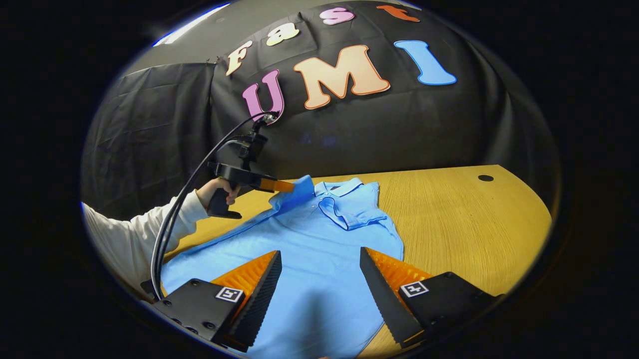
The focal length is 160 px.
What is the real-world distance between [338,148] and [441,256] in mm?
573

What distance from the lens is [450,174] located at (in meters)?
0.399

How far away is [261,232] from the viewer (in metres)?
0.329

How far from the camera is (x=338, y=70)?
48.6 cm

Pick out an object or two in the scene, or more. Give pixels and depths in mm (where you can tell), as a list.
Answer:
- wooden table (464,219)
- white sleeve (135,234)
- black cable (177,203)
- light blue polo shirt (309,259): 226 mm

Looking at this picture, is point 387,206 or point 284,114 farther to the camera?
point 284,114

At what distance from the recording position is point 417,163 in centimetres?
52.3

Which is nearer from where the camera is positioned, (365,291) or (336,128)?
(365,291)

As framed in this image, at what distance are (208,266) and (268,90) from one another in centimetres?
81.3

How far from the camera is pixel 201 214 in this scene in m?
0.270

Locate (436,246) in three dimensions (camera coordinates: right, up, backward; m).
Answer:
(0.176, -0.107, -0.176)

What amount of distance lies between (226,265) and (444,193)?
20.10 inches

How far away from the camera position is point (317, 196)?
480mm

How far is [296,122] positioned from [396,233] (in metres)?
0.637

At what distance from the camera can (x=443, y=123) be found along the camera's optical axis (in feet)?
1.332

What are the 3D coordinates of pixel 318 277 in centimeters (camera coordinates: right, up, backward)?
(-0.2, -14.7, -18.5)

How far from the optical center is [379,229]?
25.8 cm

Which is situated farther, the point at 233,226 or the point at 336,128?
the point at 336,128
